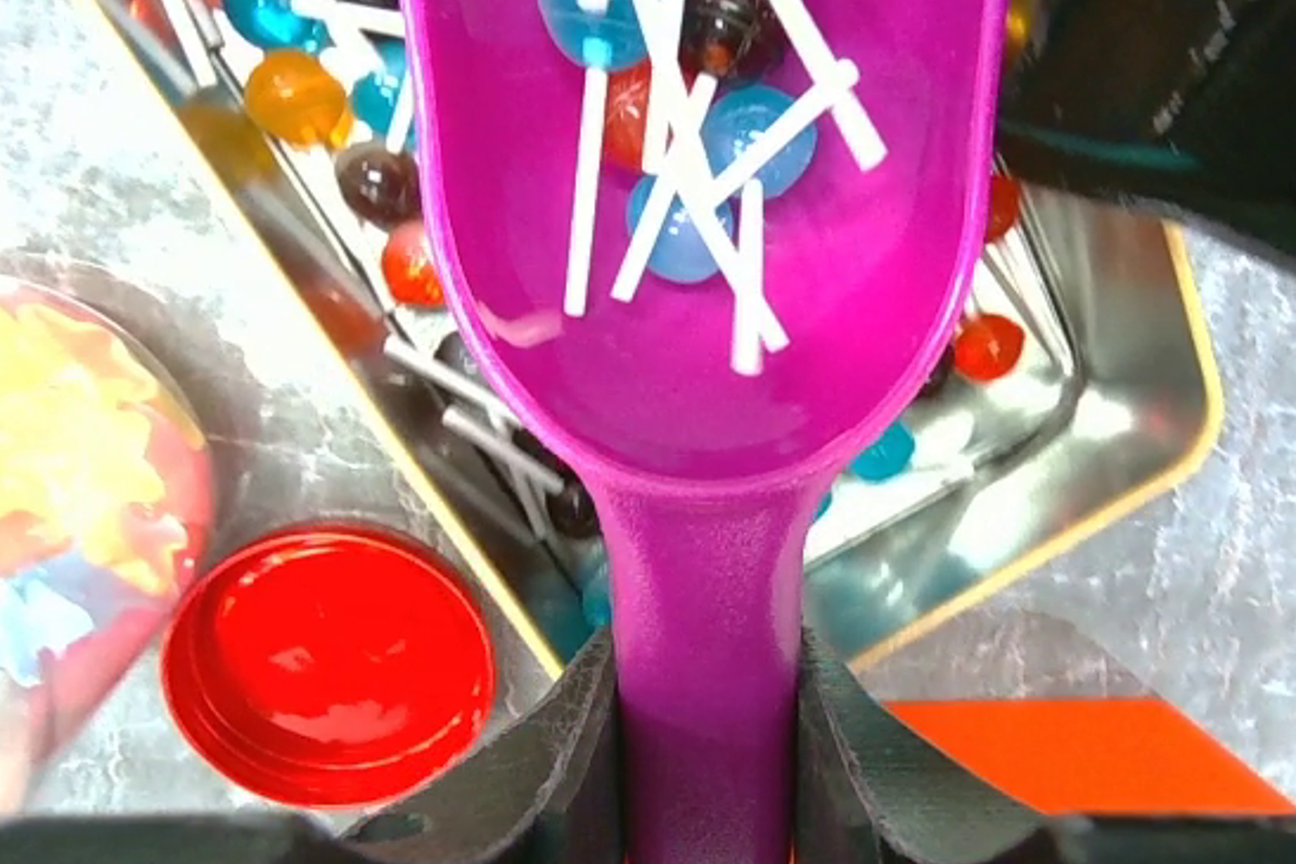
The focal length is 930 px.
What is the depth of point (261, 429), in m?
0.184
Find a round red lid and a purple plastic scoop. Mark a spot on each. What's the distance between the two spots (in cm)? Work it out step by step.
Round red lid: at (330, 666), depth ≈ 20.1 cm
Purple plastic scoop: at (704, 460), depth ≈ 10.1 cm
Difference in the image plane ≈ 9.2 cm
Depth difference = 20.1 − 10.1 = 10.0 cm
Distance = √(difference in the image plane² + depth difference²) = √(9.2² + 10.0²) = 13.6 cm
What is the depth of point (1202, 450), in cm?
15.1
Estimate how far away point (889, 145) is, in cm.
10.4
